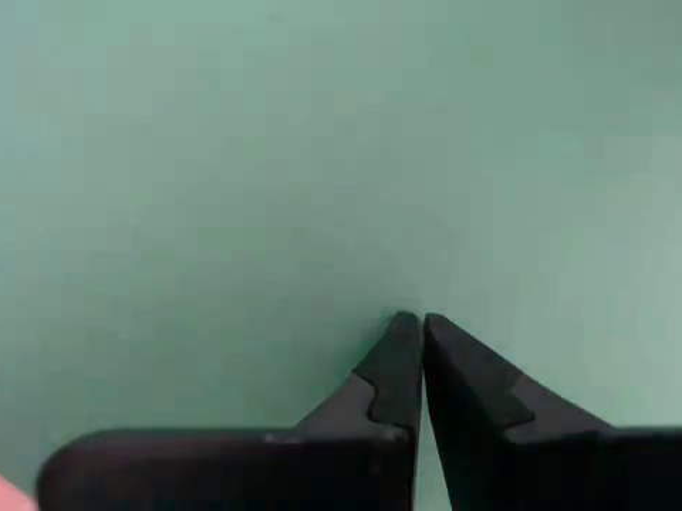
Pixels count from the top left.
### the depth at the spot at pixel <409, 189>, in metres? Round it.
0.10

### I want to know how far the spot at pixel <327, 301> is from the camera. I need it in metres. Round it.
0.09

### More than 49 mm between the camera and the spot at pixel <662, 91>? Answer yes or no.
yes

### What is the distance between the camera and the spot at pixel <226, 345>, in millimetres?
89

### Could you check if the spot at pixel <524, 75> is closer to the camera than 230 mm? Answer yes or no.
yes

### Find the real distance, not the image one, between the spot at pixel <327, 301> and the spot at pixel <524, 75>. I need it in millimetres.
74

